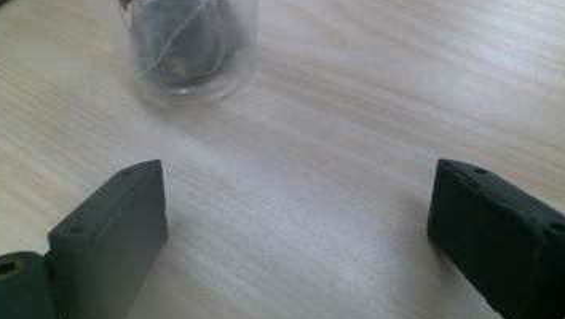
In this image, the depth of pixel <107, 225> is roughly sixty-one millimetres.
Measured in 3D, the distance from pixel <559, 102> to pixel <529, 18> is forty-six millimetres.
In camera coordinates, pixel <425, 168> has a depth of one hundred seventeen millimetres.
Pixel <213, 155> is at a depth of one hundred sixteen millimetres.
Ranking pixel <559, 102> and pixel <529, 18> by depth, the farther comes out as pixel <529, 18>.
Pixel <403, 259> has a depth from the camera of one hundred two millimetres.
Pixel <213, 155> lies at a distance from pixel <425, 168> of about seventy-one millimetres.
